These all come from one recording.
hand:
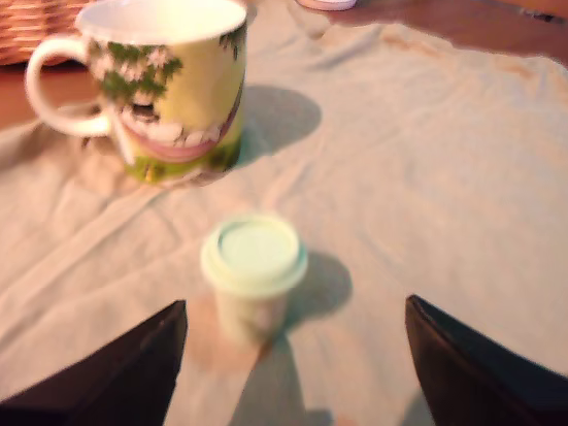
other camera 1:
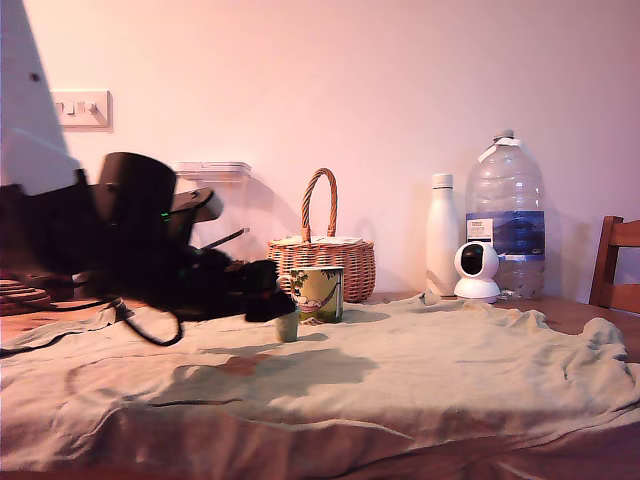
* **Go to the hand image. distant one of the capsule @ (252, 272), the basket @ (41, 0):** The basket.
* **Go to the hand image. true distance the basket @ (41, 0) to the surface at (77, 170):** 14.4 centimetres.
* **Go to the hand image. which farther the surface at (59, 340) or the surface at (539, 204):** The surface at (539, 204).
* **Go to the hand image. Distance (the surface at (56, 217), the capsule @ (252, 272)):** 12.4 centimetres.
